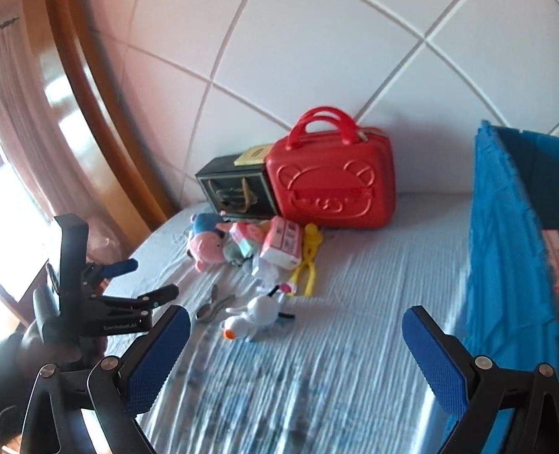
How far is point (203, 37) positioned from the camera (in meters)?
0.60

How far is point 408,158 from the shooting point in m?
0.65

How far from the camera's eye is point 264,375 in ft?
1.42

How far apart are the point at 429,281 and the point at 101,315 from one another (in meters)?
0.56

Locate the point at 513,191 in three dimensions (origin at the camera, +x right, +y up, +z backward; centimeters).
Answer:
(24.7, 4.0, -19.0)

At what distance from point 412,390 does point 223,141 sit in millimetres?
856

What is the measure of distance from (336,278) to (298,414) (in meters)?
0.30

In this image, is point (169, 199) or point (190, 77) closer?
point (190, 77)

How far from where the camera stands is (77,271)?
0.585 feet

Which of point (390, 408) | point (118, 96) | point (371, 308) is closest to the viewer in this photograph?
point (390, 408)

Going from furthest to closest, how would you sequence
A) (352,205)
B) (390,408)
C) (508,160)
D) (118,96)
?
(118,96)
(352,205)
(390,408)
(508,160)

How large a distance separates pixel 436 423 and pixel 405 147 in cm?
65.6

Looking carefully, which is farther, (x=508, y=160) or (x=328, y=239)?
(x=328, y=239)

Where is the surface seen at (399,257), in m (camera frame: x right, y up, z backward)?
(0.272, -0.070, -0.544)

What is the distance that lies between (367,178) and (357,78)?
0.27 metres

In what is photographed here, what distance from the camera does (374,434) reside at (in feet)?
0.95

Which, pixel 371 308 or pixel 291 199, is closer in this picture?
pixel 371 308

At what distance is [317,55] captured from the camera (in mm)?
551

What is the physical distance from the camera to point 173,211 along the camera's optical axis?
115.0 cm

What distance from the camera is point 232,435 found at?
0.35 meters

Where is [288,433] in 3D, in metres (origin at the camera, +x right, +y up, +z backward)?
(0.008, -0.344, -0.332)

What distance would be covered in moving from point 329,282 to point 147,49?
0.95 meters

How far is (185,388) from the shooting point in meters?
0.45
